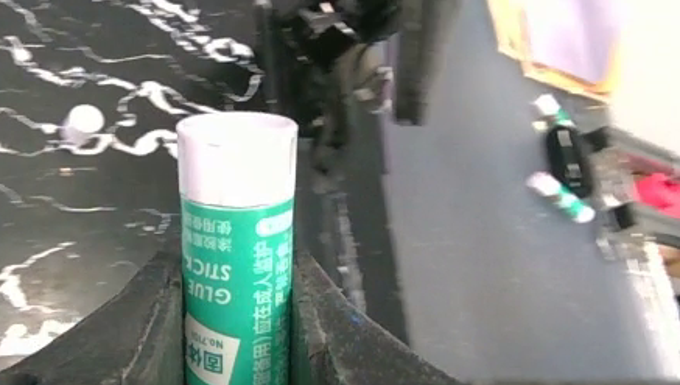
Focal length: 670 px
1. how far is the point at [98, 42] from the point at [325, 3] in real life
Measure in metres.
roughly 0.196 m
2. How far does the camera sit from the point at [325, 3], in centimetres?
roughly 57.0 cm
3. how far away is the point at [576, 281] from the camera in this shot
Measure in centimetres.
roughly 75.9 cm
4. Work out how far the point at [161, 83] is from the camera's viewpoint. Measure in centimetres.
roughly 49.8 cm
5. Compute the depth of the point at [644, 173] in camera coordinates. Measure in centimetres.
roughly 96.4 cm
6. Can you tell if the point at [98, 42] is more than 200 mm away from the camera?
yes
